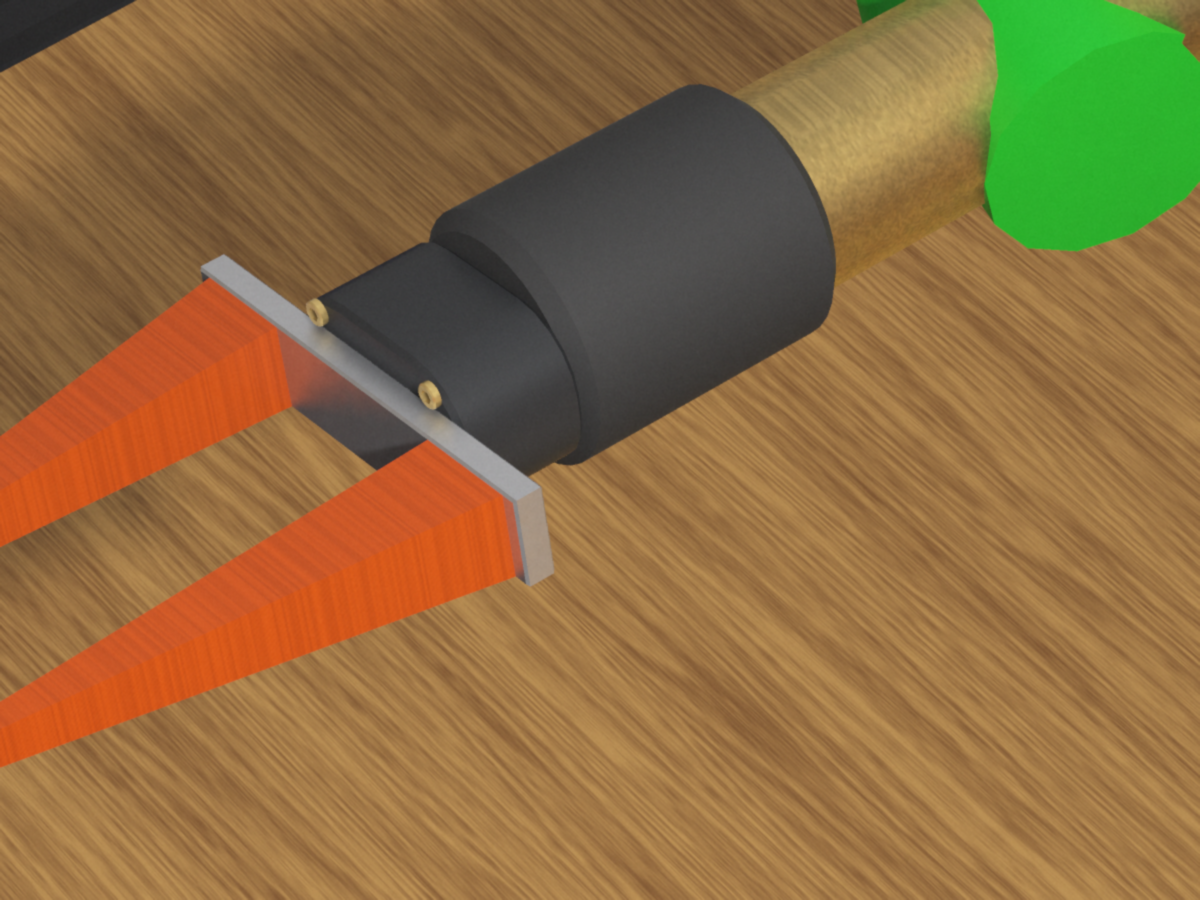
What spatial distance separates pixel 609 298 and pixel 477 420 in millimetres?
33

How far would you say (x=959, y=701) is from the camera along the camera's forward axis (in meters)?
1.185

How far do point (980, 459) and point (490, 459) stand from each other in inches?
18.59

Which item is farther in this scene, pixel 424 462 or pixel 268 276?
pixel 268 276

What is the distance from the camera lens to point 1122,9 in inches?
33.36

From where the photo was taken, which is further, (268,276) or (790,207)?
(268,276)

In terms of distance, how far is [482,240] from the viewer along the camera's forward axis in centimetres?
81.1

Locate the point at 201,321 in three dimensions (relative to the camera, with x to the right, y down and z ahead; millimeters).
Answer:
(-70, -23, 826)

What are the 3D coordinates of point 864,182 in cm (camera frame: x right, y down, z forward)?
(4.7, -4.8, 83.7)

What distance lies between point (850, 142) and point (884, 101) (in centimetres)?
1.1

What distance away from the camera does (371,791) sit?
1.171 metres

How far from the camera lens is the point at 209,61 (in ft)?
4.429

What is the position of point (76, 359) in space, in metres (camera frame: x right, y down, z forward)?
(-0.143, -0.025, 1.272)

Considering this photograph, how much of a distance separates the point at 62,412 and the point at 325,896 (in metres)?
0.357

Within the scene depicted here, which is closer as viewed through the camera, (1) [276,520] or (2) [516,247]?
(2) [516,247]

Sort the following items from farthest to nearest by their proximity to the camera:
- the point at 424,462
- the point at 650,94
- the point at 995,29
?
the point at 650,94 > the point at 995,29 > the point at 424,462

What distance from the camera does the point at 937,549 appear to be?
122.0 cm

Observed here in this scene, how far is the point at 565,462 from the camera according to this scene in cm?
82.9

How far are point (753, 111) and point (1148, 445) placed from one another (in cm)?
43.3

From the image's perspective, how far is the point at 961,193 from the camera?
0.852 metres

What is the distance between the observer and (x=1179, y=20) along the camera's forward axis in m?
0.846

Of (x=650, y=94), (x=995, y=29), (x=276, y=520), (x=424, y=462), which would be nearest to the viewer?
(x=424, y=462)

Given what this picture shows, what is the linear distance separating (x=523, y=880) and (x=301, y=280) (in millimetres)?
216
